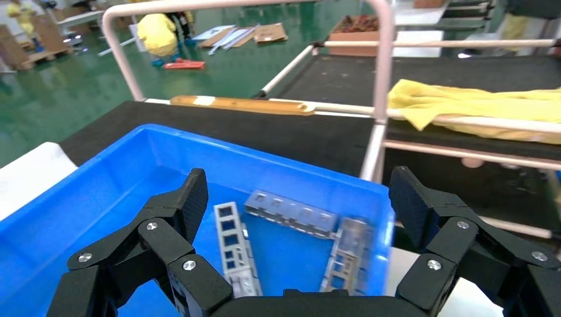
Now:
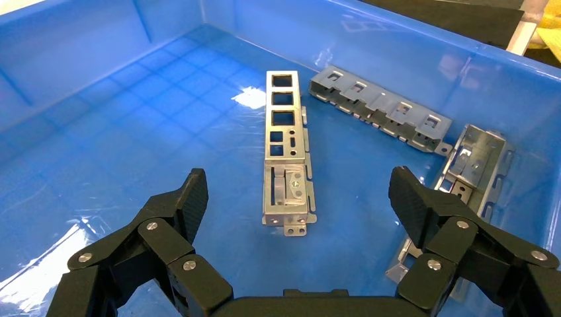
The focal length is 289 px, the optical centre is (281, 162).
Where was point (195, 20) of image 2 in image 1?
[154, 164]
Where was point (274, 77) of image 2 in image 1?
[219, 209]
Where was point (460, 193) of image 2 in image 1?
[348, 262]
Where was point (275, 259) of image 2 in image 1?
out of view
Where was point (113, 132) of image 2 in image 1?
hidden
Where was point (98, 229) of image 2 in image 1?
out of view
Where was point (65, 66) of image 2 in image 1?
[61, 229]
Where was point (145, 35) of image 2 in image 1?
[117, 188]
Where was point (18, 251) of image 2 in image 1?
out of view
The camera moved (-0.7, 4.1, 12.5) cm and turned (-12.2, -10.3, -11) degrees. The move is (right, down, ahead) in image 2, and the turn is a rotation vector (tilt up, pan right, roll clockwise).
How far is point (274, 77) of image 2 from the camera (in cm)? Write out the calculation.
Match in image 1: (219, 209)
Lens distortion: small
Corrected for the turn = (219, 209) rotated by (12.2, 10.3, 11) degrees = (270, 140)
Disparity in y = 140 − 77 = 63 px
Pixels from centre = 140 − 162 = -22 px
Depth = (focal length × move down − pixels from centre × move ahead) / disparity = (289 × 4.1 − (-22) × 12.5) / 63 = (1184.9 − (-275)) / 63 = 1459.9 / 63 = 23.2 cm
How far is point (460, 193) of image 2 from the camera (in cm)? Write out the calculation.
Match in image 1: (348, 262)
Lens distortion: small
Corrected for the turn = (348, 262) rotated by (12.2, 10.3, 11) degrees = (385, 216)
Disparity in x = 385 − 460 = -75 px
Pixels from centre = 385 − 281 = 104 px
Depth = (focal length × move right − pixels from centre × move ahead) / disparity = (289 × (-0.7) − 104 × 12.5) / (-75) = (-202.3 − 1300) / (-75) = -1502.3 / (-75) = 20.0 cm
